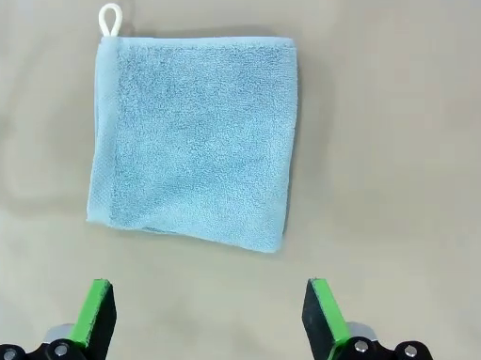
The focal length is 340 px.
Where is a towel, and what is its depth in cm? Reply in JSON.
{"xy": [195, 114], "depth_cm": 28.4}
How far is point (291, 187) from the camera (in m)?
0.280
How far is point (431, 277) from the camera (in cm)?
26.0
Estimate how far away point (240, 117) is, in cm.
27.2
